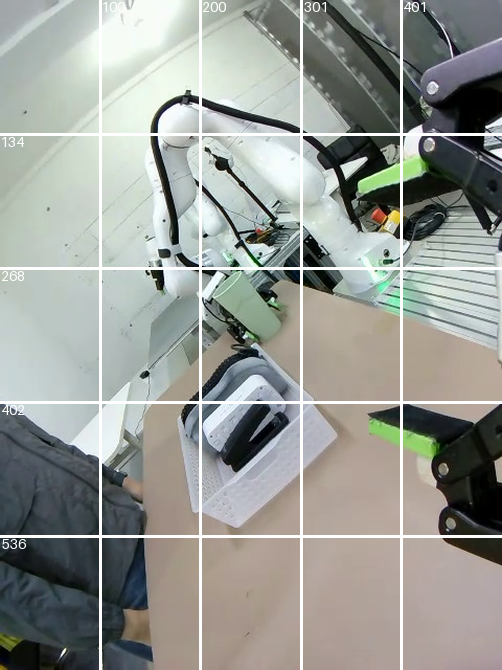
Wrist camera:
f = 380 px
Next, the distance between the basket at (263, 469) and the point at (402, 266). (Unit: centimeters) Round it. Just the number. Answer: 66
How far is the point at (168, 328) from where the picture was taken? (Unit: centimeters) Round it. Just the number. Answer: 244
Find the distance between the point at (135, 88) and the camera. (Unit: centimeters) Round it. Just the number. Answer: 289
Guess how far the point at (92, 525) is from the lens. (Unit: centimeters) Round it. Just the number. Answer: 55
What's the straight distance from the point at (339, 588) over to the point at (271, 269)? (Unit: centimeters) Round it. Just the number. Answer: 180
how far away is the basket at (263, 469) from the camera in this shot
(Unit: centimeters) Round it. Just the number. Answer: 46
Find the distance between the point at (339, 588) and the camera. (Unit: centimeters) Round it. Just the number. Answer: 31
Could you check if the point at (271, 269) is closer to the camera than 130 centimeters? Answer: Nope.
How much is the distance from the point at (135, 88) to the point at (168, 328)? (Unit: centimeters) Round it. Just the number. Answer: 236
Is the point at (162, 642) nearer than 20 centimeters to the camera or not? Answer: Nope.
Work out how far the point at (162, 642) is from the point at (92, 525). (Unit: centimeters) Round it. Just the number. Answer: 26
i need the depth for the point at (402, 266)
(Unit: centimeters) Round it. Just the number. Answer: 91
